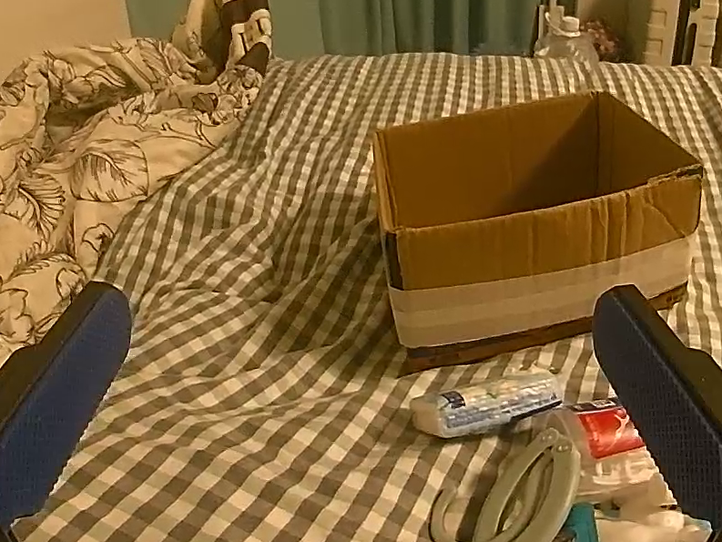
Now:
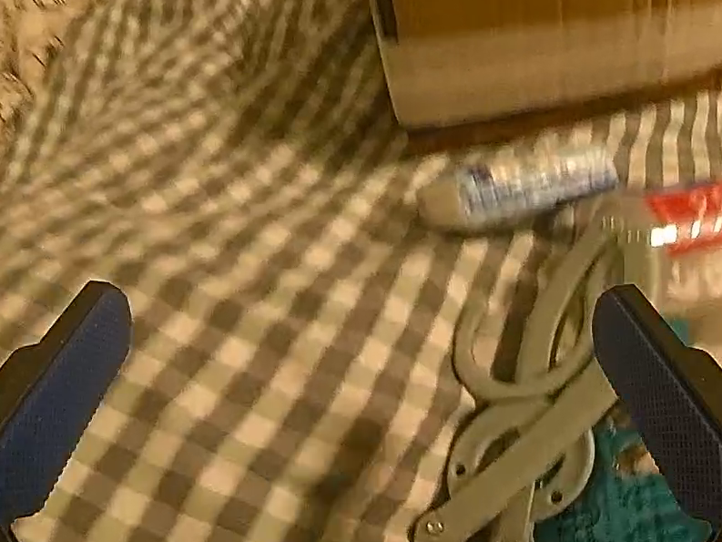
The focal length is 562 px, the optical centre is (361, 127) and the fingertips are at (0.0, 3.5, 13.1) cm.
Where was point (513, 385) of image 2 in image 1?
out of view
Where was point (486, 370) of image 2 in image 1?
[452, 534]
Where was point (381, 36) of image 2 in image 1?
[389, 284]
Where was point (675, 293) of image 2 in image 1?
[599, 482]
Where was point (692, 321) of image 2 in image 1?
[614, 500]
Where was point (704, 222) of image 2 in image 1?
[625, 433]
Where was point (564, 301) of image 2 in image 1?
[511, 489]
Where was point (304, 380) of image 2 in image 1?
[325, 538]
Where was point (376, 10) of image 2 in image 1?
[386, 257]
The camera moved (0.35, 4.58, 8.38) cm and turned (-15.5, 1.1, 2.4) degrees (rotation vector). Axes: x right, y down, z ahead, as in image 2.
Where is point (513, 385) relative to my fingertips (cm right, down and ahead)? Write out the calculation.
Match in image 1: out of view, so can't triangulate
Depth ≈ 17.2 cm
Right of the camera ≈ 5.2 cm
Down from the camera ≈ 8.8 cm
From the fingertips = (right, down, depth) − fingertips = (5.2, 8.8, 17.2) − (0.0, 3.5, 13.1) = (5.2, 5.3, 4.1) cm
Is that point where the fingertips would close? no
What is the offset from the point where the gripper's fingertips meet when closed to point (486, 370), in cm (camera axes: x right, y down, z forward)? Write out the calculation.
Match in image 1: (452, 534)
Lens distortion: too large to triangulate
Depth ≈ 18.1 cm
Right of the camera ≈ 4.4 cm
Down from the camera ≈ 8.5 cm
From the fingertips = (right, down, depth) − fingertips = (4.4, 8.5, 18.1) − (0.0, 3.5, 13.1) = (4.4, 5.0, 5.0) cm
Is that point where the fingertips would close? no
